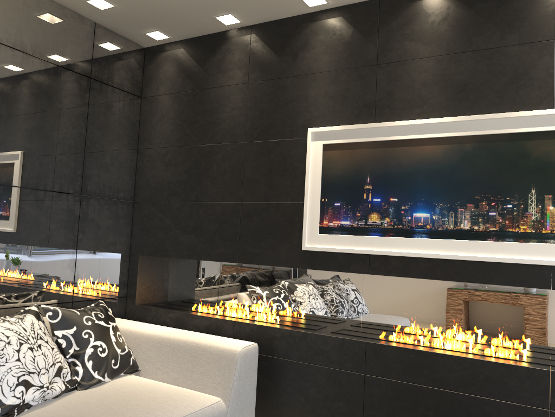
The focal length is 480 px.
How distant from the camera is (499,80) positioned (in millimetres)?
2650

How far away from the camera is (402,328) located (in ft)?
9.70

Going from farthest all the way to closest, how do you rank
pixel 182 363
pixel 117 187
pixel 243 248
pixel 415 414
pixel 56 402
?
pixel 117 187, pixel 243 248, pixel 182 363, pixel 415 414, pixel 56 402

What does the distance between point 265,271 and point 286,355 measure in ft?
2.48

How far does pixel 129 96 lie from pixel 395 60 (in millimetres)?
2160

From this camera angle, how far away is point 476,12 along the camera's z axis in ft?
8.99

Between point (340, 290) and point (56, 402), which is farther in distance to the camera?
point (340, 290)

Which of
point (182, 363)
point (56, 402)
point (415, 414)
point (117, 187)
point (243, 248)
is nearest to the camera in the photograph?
point (56, 402)

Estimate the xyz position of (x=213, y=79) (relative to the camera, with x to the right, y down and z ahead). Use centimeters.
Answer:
(-48, -98, 366)

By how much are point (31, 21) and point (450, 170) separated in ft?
9.30

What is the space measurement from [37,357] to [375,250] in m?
1.92

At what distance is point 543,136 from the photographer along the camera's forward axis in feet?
8.24

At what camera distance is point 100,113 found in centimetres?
367

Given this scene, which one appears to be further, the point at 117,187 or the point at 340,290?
the point at 117,187

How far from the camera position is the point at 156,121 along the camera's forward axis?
3.92 metres

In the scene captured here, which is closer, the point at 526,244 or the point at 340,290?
the point at 526,244

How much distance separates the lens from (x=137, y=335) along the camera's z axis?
10.8 feet

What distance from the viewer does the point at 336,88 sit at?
10.3 ft

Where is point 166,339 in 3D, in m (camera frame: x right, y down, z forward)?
(-0.73, 0.86, 3.16)

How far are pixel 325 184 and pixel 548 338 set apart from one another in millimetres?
1575

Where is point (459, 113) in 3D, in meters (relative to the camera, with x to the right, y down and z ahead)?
(1.04, -0.54, 2.74)

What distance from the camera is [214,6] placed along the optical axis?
3.28 metres

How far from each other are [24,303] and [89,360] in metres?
0.76
